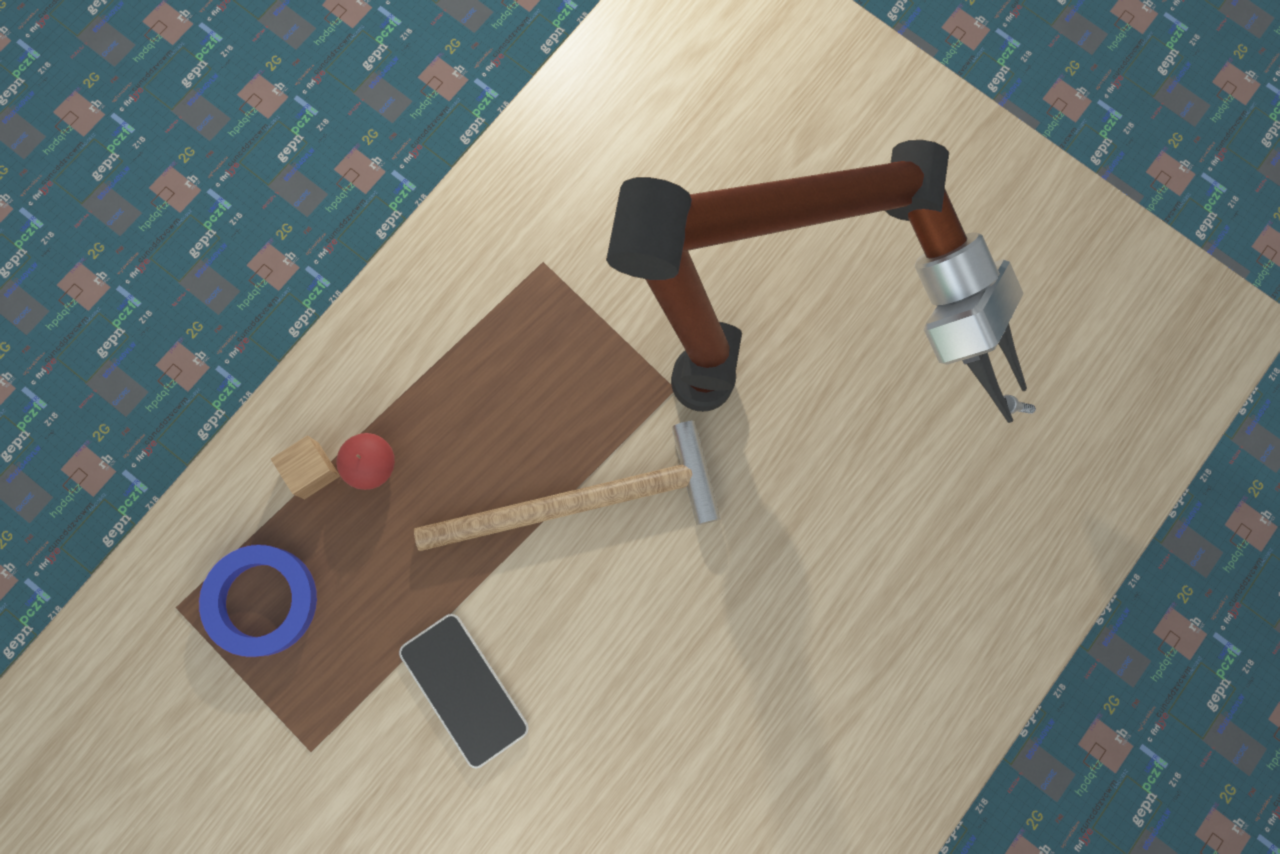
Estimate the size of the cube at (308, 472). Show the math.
True size ~ 5.4 cm
Opposite edges: (291, 445), (319, 489)
Apparent size = sqrt((319 - 291)**2 + (489 - 445)**2) = 52 px
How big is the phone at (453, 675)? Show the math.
True size ~ 14.8 cm
Opposite edges: (424, 630), (502, 750)
Apparent size = sqrt((502 - 424)**2 + (750 - 630)**2) = 143 px
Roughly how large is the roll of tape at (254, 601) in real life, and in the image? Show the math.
True size ~ 12.0 cm
Opposite edges: (199, 601), (316, 601)
Apparent size = 316 - 199 = 117 px
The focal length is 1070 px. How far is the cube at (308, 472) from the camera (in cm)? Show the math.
Distance from the camera = focal length * true size / apparent size = 1070 * 5.4 / 52 = 111.1 cm
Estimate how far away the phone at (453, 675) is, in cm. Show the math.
Distance from the camera = focal length * true size / apparent size = 1070 * 14.8 / 143 = 110.7 cm
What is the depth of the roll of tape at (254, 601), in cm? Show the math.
Distance from the camera = focal length * true size / apparent size = 1070 * 12.0 / 117 = 109.7 cm
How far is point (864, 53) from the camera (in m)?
1.273
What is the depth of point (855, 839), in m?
1.103
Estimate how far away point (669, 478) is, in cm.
114.1
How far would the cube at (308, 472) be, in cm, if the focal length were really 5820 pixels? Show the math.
Distance from the camera = focal length * true size / apparent size = 5820 * 5.4 / 52 = 604.4 cm
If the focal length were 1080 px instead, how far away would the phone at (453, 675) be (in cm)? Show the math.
Distance from the camera = focal length * true size / apparent size = 1080 * 14.8 / 143 = 111.8 cm
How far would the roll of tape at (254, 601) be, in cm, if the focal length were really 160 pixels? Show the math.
Distance from the camera = focal length * true size / apparent size = 160 * 12.0 / 117 = 16.4 cm
